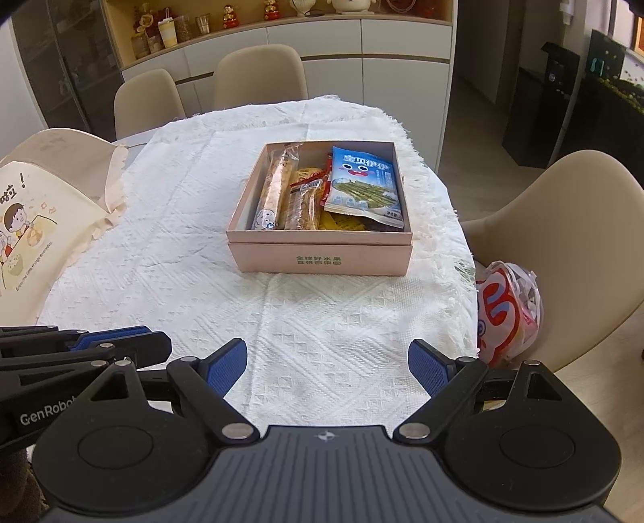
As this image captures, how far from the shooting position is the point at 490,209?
1.514 meters

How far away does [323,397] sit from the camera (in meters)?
0.263

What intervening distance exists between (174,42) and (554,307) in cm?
185.3

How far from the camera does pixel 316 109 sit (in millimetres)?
635

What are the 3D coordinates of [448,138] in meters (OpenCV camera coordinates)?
(0.922, -1.014, 1.976)

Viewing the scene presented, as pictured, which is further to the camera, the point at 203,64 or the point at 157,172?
the point at 203,64

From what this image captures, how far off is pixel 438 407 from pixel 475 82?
369.5cm

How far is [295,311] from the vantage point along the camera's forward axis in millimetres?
322

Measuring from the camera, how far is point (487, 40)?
2.025 meters

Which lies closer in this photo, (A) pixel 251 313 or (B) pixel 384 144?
(A) pixel 251 313

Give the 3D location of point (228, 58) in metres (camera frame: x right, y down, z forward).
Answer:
(-0.384, -0.838, 0.908)

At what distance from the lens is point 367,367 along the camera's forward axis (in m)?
0.278

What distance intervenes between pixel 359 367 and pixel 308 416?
6.8 cm

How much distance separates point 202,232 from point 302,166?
0.181 metres

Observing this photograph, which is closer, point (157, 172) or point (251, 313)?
point (251, 313)

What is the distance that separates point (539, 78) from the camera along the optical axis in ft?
4.181

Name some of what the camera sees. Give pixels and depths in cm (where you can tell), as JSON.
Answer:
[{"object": "beige chair", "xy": [564, 250], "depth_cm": 44.1}, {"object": "pink box", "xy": [322, 258], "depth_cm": 32.5}, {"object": "blue packet", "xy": [364, 183], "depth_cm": 35.3}, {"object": "cream tote bag", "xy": [36, 217]}, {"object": "long packet", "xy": [276, 189], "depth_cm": 37.3}]

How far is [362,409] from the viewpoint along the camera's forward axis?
0.253 metres
